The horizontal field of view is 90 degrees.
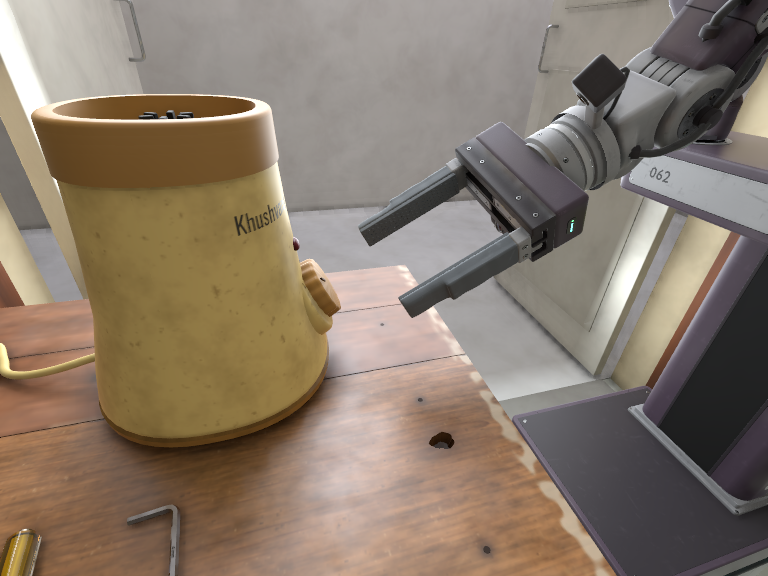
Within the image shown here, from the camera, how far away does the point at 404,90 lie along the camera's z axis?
2479 millimetres

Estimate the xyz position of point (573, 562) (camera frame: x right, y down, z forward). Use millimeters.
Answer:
(109, 158, 222)

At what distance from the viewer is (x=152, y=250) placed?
0.217 meters

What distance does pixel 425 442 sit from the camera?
286 mm

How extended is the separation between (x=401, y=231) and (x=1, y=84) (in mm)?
2033

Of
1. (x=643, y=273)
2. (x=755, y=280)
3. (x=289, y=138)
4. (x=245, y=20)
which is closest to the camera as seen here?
(x=755, y=280)

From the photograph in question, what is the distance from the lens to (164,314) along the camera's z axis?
0.234 meters

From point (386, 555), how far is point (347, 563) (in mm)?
22

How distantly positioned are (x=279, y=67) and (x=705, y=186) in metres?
2.297

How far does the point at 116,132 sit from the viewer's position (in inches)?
7.33

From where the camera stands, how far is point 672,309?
45.82 inches

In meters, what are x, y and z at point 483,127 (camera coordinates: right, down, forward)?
(0.711, -1.148, 2.755)

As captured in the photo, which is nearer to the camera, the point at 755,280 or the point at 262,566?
the point at 262,566

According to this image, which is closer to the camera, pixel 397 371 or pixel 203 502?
pixel 203 502

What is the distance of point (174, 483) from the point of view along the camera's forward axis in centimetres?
25.3

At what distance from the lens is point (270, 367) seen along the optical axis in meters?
0.273

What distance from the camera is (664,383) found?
891mm

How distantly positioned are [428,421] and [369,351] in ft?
0.307

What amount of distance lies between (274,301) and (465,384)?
179mm

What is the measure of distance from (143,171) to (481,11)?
2.811 metres

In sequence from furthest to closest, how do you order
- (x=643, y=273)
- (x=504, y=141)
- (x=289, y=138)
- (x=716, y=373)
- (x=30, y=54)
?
(x=289, y=138), (x=643, y=273), (x=716, y=373), (x=30, y=54), (x=504, y=141)

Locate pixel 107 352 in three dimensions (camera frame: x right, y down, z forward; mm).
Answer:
(-181, 42, 252)

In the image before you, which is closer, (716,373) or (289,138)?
(716,373)
